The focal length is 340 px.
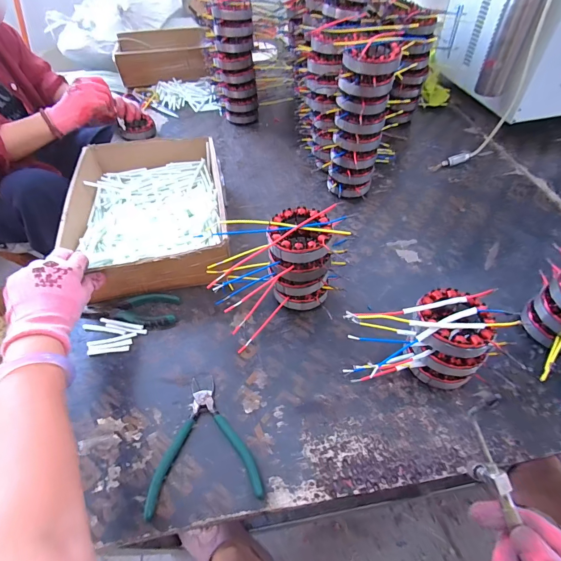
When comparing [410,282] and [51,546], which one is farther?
[410,282]

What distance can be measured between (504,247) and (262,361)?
0.47 metres

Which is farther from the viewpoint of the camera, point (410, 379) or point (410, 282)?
point (410, 282)

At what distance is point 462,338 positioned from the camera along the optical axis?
37.3 cm

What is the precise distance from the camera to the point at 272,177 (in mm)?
750

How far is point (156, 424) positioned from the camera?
41.3cm

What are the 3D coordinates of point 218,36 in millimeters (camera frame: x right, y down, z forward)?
(-141, -552, 764)

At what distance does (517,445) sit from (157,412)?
1.412 feet

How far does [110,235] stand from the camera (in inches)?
21.17

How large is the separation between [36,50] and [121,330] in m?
1.68

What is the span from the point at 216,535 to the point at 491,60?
1100 mm

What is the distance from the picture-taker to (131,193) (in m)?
0.64

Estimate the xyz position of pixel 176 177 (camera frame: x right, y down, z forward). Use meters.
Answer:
(-0.211, -0.209, 0.686)

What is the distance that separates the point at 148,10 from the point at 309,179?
3.157 feet

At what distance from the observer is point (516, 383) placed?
0.44 m

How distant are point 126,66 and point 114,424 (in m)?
1.00

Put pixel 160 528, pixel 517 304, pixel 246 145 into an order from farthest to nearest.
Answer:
pixel 246 145 > pixel 517 304 > pixel 160 528

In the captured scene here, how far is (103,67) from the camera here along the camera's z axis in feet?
3.87

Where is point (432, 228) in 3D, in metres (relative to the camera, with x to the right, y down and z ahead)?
(0.284, -0.098, 0.634)

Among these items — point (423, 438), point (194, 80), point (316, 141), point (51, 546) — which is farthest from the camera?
point (194, 80)

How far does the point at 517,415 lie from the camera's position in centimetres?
41.4

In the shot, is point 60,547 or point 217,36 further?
point 217,36

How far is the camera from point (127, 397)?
1.424 ft
